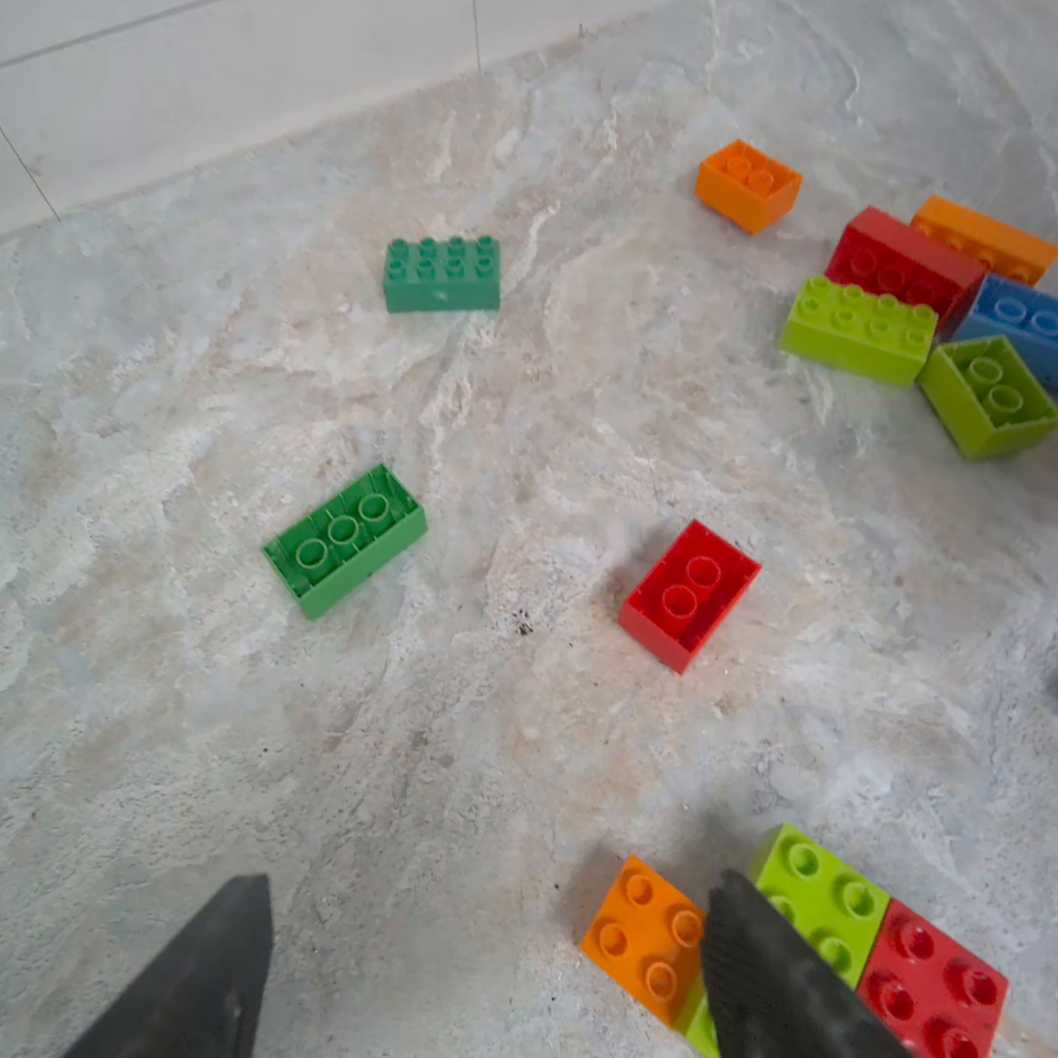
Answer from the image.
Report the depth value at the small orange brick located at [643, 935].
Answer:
197 mm
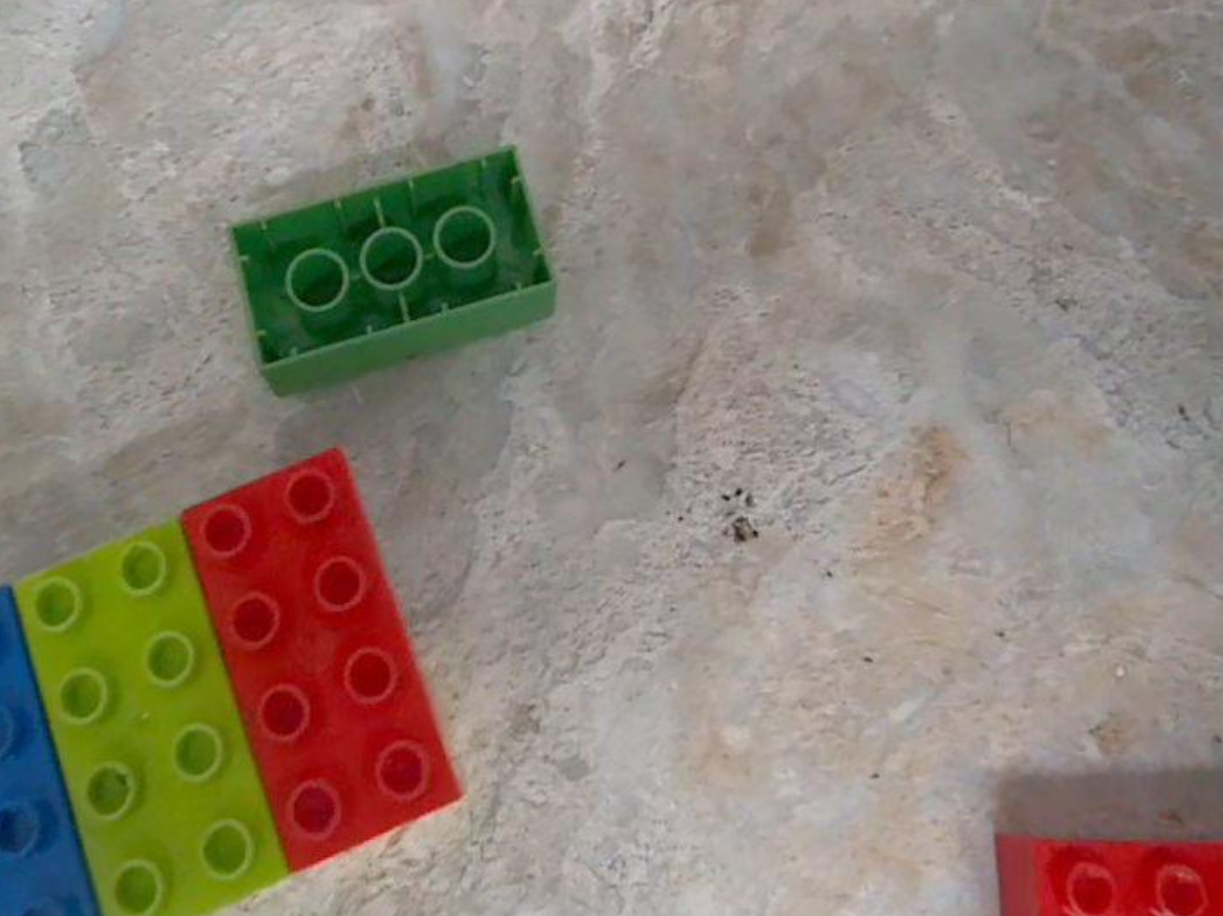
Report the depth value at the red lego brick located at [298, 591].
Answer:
206 mm
